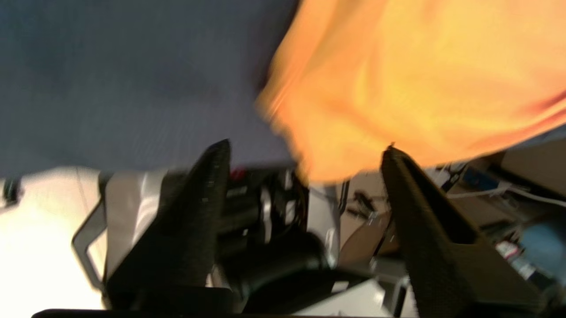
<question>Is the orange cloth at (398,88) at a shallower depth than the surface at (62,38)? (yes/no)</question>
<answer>no</answer>
